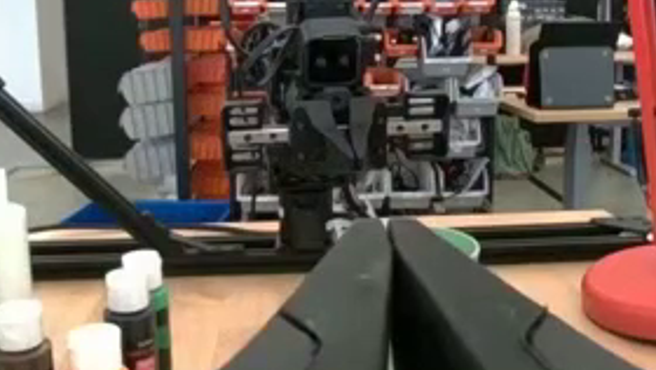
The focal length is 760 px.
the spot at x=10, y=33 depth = 4.734 meters
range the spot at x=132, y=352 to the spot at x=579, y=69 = 2.019 meters
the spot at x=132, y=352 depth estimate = 0.488 meters
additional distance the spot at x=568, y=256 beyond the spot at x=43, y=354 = 0.342 meters
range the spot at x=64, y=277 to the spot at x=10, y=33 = 4.475 meters
